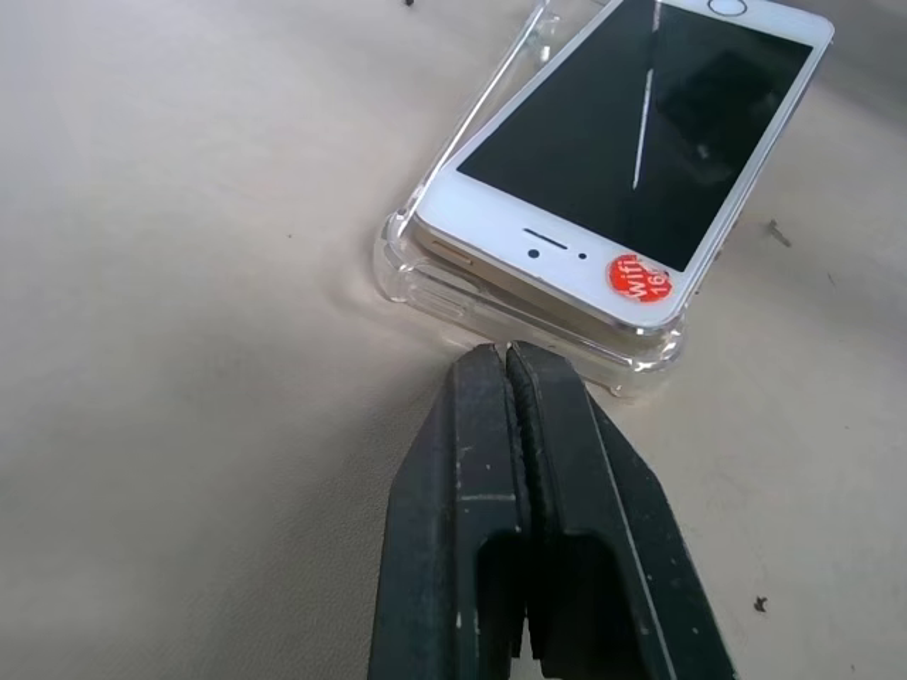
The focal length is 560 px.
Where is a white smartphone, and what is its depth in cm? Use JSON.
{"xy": [603, 187], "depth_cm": 11.4}
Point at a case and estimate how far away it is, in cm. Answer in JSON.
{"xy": [625, 360], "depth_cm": 9.8}
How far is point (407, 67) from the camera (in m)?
0.143
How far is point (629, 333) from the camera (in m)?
0.098
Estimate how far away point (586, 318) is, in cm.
10.1
